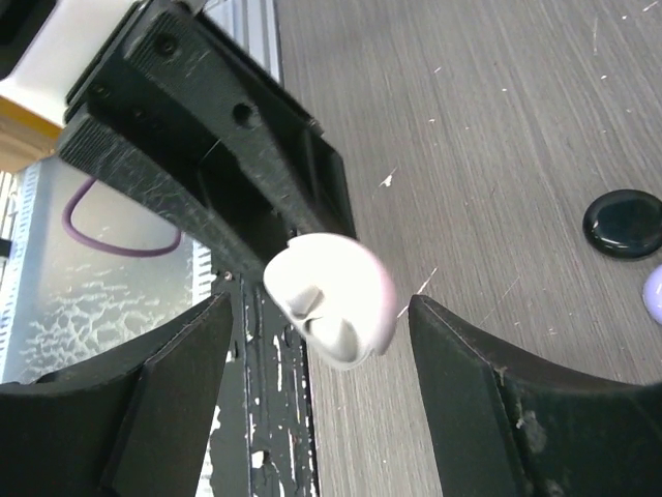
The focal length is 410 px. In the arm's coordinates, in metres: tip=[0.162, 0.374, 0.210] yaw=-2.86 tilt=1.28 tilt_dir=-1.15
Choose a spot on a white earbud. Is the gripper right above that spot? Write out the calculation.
White earbud: pixel (329, 285)
Where the gripper would land: (319, 301)
Gap right in the image ≈ 0.013 m
Gap up in the image ≈ -0.001 m
Image right, in the arm's axes = (cos(yaw), sin(yaw)) = (cos(-2.86), sin(-2.86)) = (-0.961, -0.278)
Image up, in the arm's axes = (-sin(yaw), cos(yaw)) = (0.278, -0.961)
Move = gap right × image right + gap up × image up = 0.013 × (-0.961, -0.278) + (-0.001) × (0.278, -0.961) = (-0.013, -0.003) m
Target = tip + move = (0.162, 0.374) + (-0.013, -0.003) = (0.149, 0.371) m
Length of the move = √((-0.013)² + (-0.003)²) = 0.013 m
Lined up (within 0.02 m)? 0.013 < 0.02, so yes
